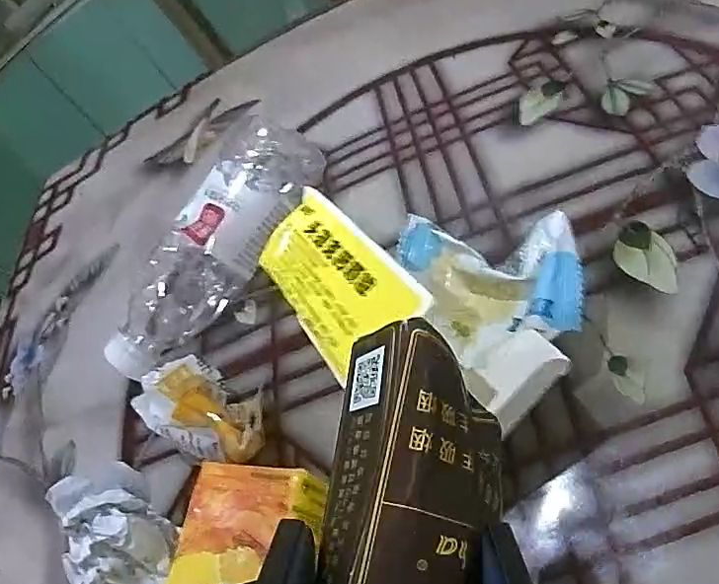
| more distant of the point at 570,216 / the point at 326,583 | point at 570,216 |
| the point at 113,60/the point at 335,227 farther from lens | point at 113,60 |
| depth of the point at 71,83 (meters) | 2.394 |
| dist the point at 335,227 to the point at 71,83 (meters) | 2.657 |
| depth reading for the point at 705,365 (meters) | 0.206 |
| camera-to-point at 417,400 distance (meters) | 0.120 |
